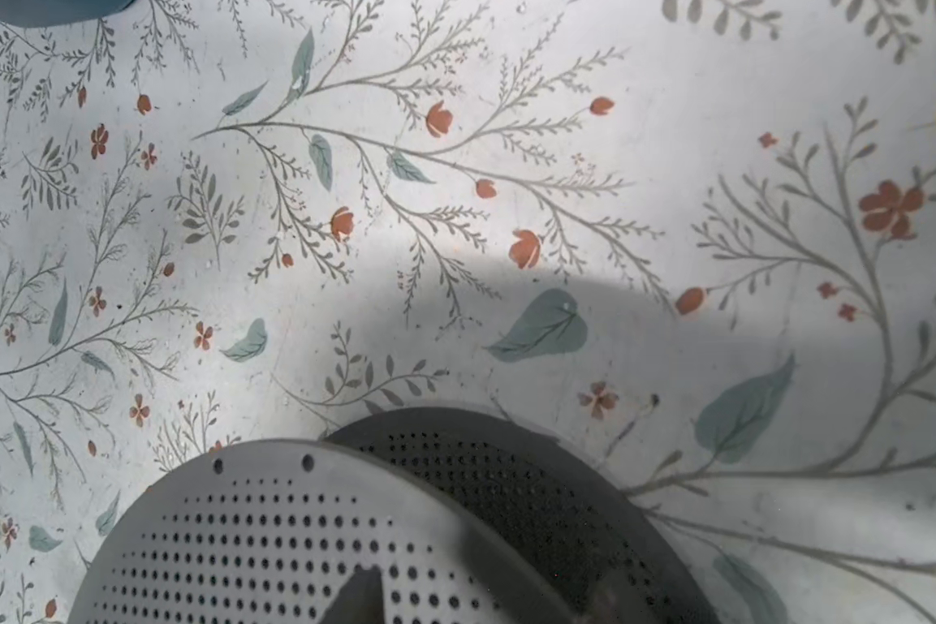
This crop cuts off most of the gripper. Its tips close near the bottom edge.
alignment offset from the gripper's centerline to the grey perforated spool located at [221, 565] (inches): left: 2.5; down: 1.1
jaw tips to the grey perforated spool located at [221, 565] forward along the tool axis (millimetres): 30
